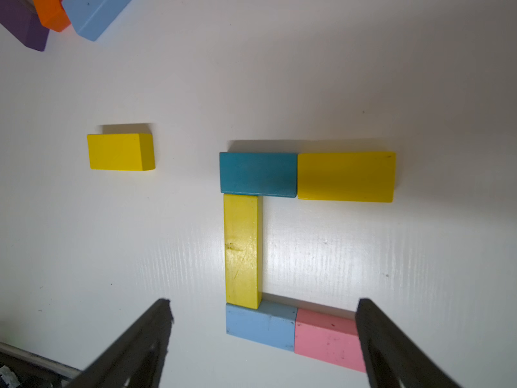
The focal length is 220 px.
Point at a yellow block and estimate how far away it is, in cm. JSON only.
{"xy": [351, 175], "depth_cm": 14.1}
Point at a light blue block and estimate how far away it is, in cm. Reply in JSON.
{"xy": [265, 325], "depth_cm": 17.8}
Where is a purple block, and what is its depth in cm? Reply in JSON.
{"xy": [15, 14], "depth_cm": 19.6}
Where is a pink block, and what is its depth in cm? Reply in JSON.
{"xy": [325, 334], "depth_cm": 16.4}
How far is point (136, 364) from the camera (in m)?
0.07
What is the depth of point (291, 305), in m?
0.18
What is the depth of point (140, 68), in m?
0.18
